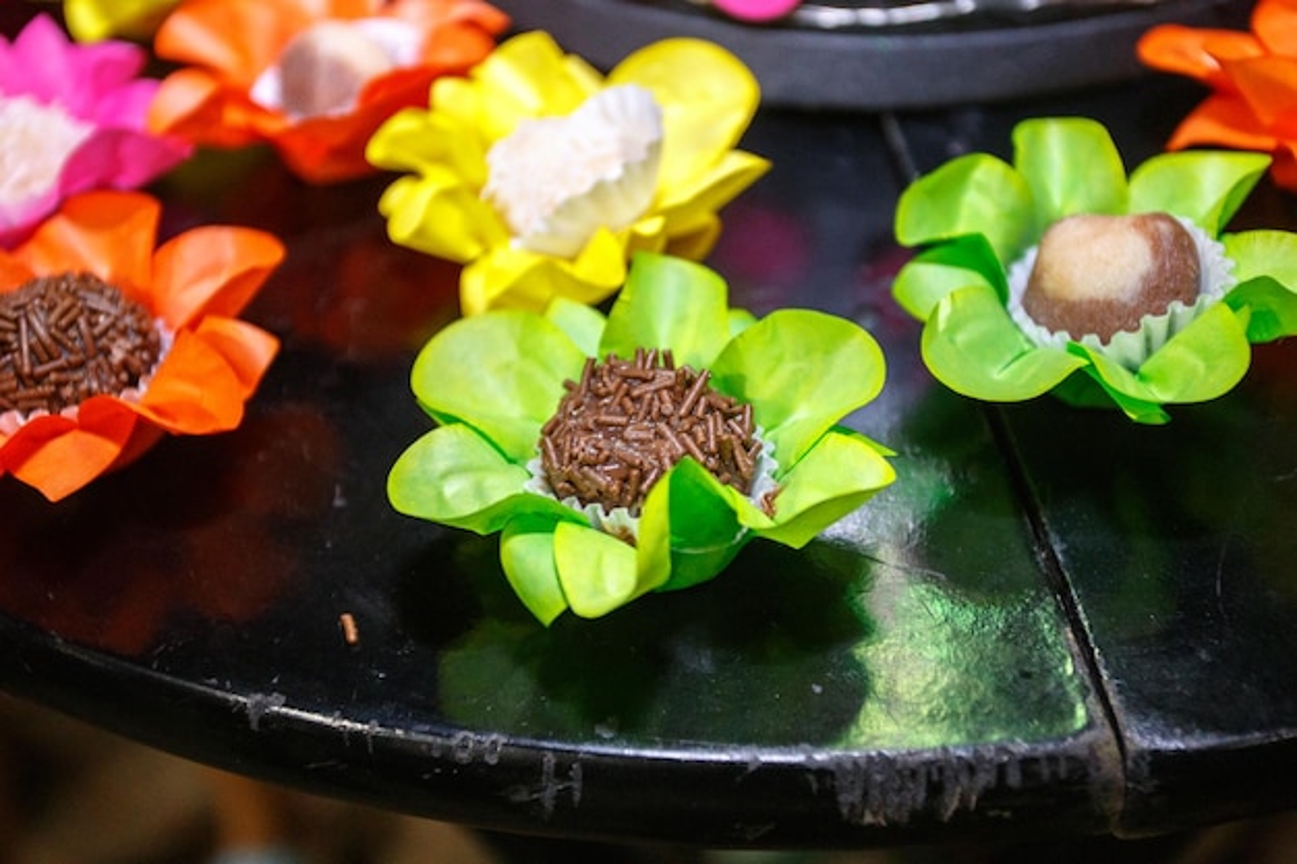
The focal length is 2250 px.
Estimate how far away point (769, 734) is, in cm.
31.0
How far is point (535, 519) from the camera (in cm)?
32.3
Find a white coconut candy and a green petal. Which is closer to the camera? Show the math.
White coconut candy: pixel (579, 170), depth ~ 37.1 cm
Green petal: pixel (800, 376), depth ~ 33.3 cm
Compare the depths: 33.3 < 37.1
Answer: green petal
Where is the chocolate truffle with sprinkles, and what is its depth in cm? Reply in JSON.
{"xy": [643, 432], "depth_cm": 32.5}
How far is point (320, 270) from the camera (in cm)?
40.2
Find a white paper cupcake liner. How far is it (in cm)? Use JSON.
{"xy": [632, 519], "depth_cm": 32.1}
